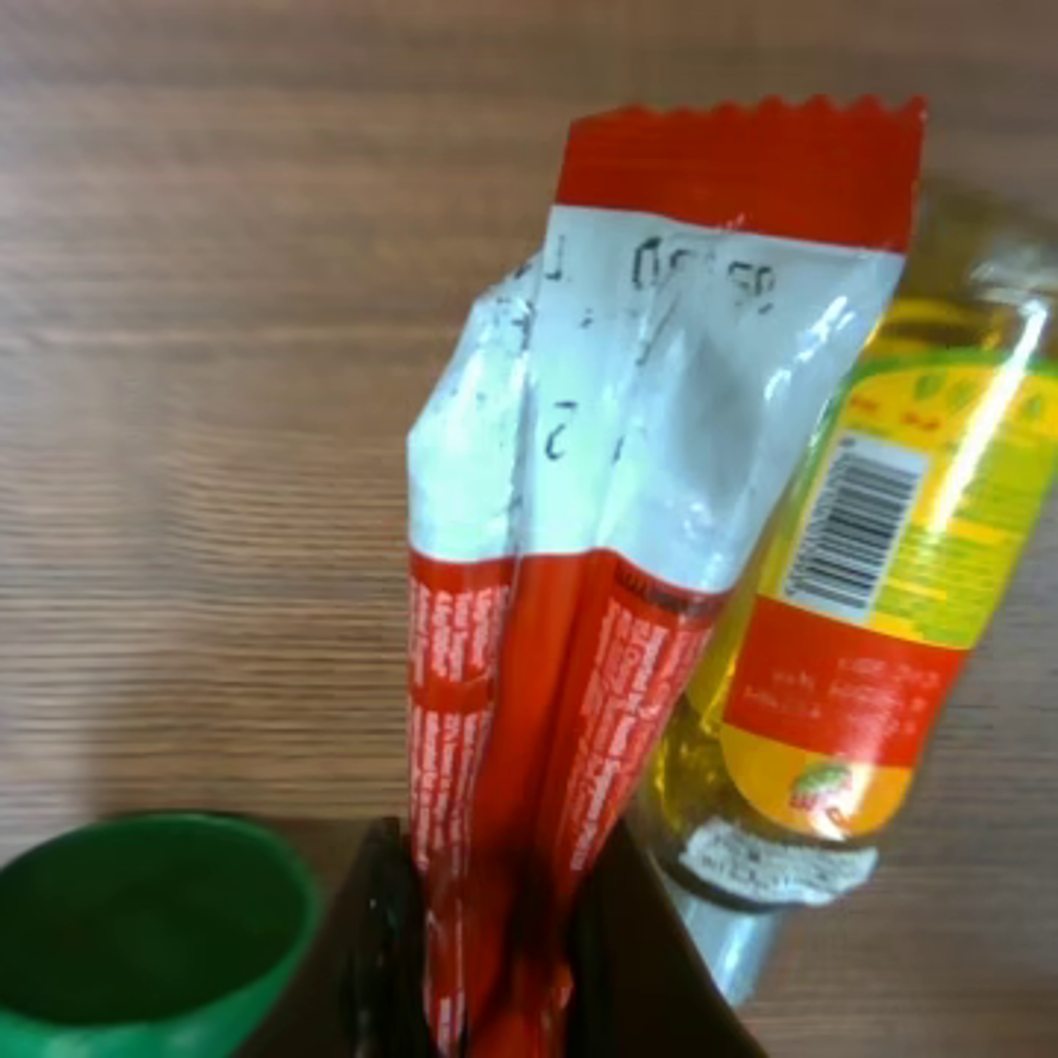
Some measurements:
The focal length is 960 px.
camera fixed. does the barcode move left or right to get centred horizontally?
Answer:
left
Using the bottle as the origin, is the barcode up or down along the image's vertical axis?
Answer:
up
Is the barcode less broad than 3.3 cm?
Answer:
yes
